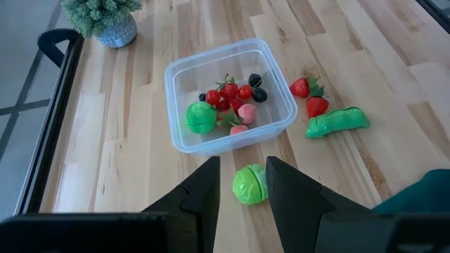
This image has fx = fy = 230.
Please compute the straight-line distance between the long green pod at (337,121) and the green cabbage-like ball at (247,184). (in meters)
0.159 meters.

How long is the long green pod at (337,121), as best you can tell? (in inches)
3.4 inches.

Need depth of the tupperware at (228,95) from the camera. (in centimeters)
37.7 centimeters.

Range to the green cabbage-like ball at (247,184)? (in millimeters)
290 millimeters.

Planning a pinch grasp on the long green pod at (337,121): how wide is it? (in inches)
1.3 inches.

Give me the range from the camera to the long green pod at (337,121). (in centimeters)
32.4 centimeters.

